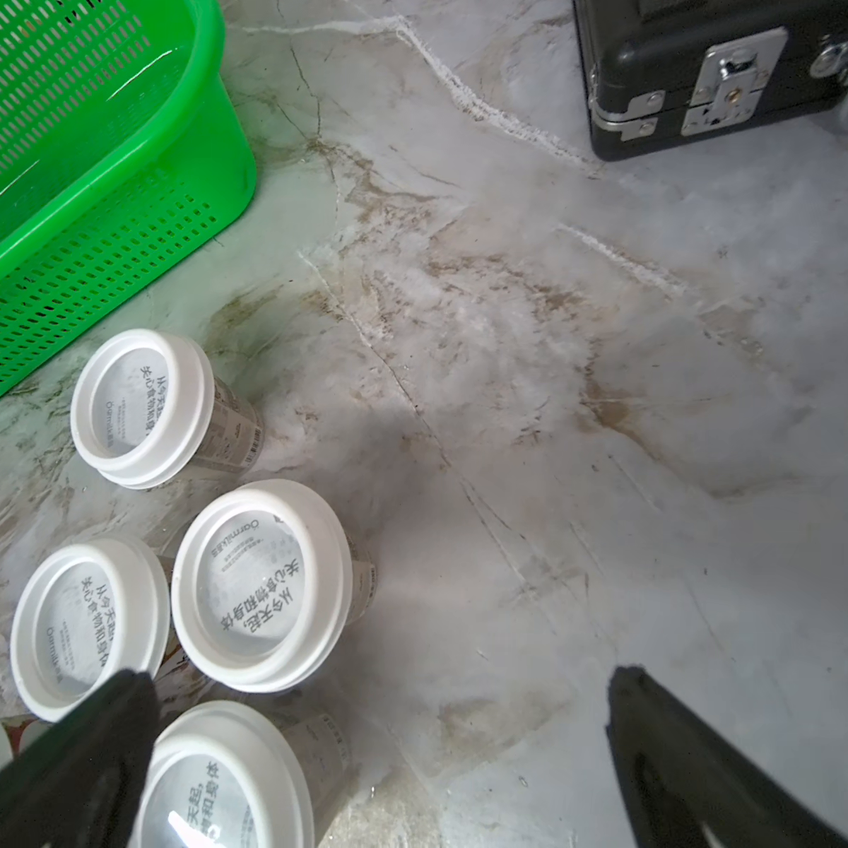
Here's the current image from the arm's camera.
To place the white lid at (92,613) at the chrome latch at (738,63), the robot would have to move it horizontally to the right in the image.
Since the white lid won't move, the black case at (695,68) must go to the left in the image to meet it.
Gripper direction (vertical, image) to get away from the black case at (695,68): down.
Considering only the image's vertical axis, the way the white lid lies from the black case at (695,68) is down.
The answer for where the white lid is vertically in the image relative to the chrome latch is down.
